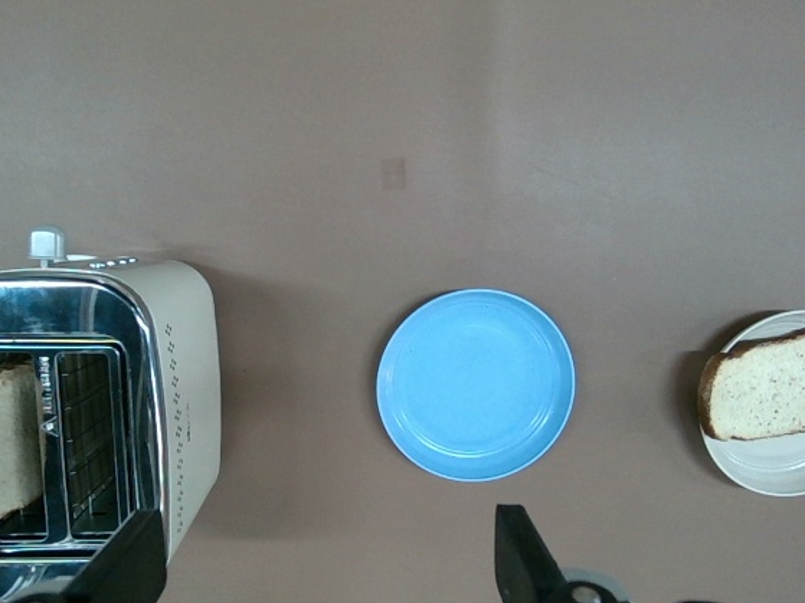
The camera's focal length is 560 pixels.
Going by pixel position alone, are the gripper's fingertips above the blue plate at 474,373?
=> Nope
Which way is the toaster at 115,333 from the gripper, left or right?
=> Left
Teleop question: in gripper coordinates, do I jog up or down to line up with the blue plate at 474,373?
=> Down
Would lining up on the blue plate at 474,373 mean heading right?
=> Yep
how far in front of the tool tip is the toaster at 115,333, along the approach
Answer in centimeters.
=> 21.6 cm
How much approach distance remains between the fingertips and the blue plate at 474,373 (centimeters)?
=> 40.2 cm
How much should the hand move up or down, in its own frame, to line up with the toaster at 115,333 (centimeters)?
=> 2.6 cm up
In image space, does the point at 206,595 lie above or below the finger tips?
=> Below
